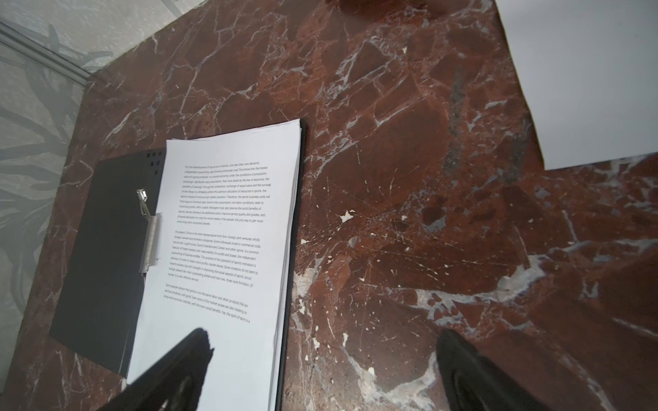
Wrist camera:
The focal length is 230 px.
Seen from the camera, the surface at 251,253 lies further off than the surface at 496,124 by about 7cm.
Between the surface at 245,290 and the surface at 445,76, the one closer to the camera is the surface at 445,76.
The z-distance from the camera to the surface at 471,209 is 18cm.
